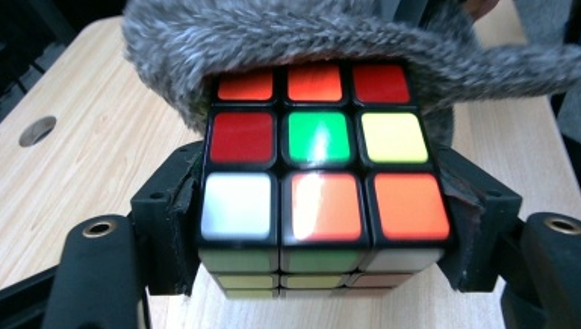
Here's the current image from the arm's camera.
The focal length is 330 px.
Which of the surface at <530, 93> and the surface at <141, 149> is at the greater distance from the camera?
surface at <141, 149>

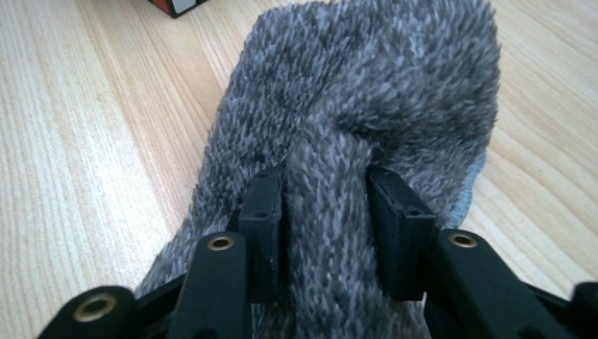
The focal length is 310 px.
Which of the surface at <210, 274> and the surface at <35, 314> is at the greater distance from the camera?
surface at <35, 314>

